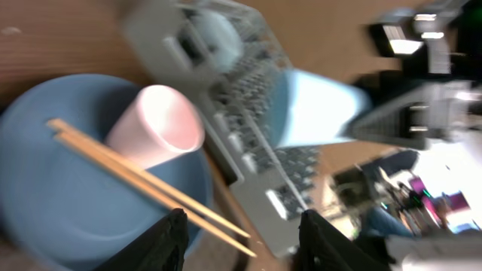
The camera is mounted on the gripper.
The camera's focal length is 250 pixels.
<question>What direction should the gripper shift laterally to get closer to the light-blue cup @ (x=317, y=105)?</question>
<answer>Right.</answer>
<question>In which direction, left or right, would the plate @ (x=76, y=214) need to slide to be horizontally centred in this wrist-camera image?</question>
<answer>Right.</answer>
<question>On screen, must the light-blue cup @ (x=317, y=105) move down or up to reach the plate @ (x=76, y=214)?</question>
<answer>Down.</answer>
